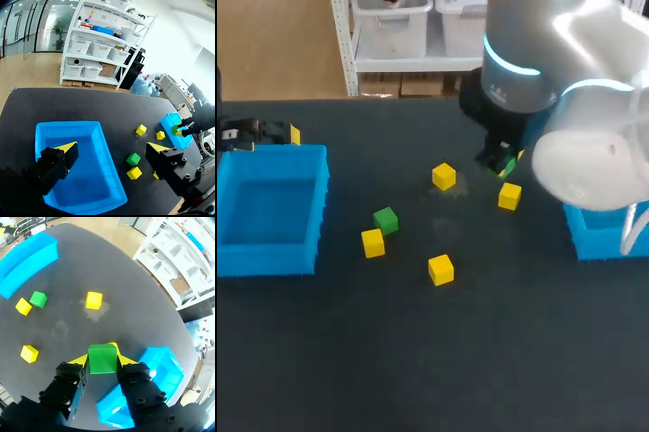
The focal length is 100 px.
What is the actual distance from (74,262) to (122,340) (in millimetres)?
273

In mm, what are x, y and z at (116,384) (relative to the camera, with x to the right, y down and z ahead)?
(22, 153, 206)

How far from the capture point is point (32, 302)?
0.549 feet

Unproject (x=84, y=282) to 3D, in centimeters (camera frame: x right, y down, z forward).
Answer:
(-6.4, -11.4, 23.3)

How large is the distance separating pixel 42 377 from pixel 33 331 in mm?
121

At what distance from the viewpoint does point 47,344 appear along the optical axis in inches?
7.36

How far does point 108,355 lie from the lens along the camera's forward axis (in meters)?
0.10

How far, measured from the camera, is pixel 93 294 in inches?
7.98

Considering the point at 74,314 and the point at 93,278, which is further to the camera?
the point at 93,278

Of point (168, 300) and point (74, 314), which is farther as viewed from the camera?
point (168, 300)

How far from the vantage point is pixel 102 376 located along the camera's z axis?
20.4cm

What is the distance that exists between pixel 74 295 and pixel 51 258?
15.9 cm

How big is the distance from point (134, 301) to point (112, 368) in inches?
8.16

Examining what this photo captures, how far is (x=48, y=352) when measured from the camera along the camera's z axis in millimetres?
184

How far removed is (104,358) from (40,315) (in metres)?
0.20

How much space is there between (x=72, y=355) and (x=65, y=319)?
0.08 metres

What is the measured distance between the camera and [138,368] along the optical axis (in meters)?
0.08

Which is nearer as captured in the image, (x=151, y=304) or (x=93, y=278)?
(x=93, y=278)

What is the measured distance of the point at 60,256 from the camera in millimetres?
231

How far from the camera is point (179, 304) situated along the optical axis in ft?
3.85

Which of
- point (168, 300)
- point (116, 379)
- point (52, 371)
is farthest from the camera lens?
point (168, 300)

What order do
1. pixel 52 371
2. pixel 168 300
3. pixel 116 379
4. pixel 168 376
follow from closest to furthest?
pixel 52 371 → pixel 116 379 → pixel 168 376 → pixel 168 300

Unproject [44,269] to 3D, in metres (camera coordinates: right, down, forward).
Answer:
(-0.198, -0.171, 0.211)
